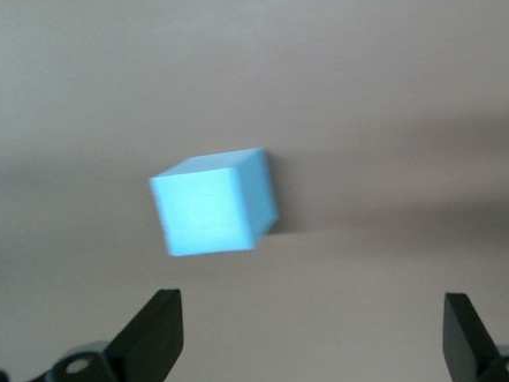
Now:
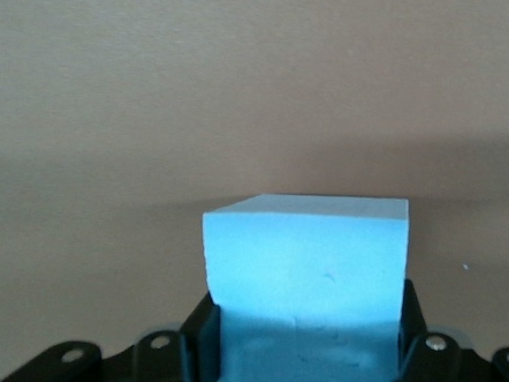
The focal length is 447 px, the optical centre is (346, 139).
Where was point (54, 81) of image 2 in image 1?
out of view
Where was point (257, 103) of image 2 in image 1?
out of view
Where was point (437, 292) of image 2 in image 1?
out of view
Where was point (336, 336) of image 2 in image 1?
out of view
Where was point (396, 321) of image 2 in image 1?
on the gripper
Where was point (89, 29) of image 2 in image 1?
out of view
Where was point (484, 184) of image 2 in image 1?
out of view
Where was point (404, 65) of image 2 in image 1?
out of view
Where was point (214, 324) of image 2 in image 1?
on the gripper
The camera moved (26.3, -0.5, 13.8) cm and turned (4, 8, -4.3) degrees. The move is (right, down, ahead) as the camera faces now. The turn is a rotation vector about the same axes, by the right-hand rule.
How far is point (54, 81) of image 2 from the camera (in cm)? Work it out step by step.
Match in image 1: out of view, so can't triangulate
Depth by eye ≈ 19.2 cm
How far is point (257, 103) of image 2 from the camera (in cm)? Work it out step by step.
Match in image 1: out of view, so can't triangulate
Depth by eye ≈ 19.2 cm
